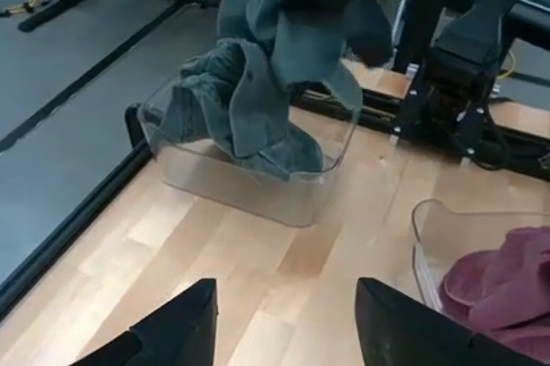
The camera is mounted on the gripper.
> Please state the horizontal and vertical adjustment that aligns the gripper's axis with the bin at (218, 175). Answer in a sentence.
The in-plane displacement from the gripper axis to the bin at (218, 175) amounts to 5.1 cm left and 6.9 cm down.
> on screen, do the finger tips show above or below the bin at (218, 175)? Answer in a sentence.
In the frame, the finger tips are below the bin at (218, 175).
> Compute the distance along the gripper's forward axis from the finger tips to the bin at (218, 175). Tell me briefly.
42.7 cm in the pointing direction.
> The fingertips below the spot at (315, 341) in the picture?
No.
